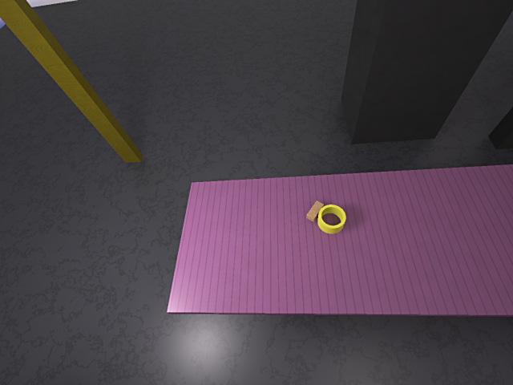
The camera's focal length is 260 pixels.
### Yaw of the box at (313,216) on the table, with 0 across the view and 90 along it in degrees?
53

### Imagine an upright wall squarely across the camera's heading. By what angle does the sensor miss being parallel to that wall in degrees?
57

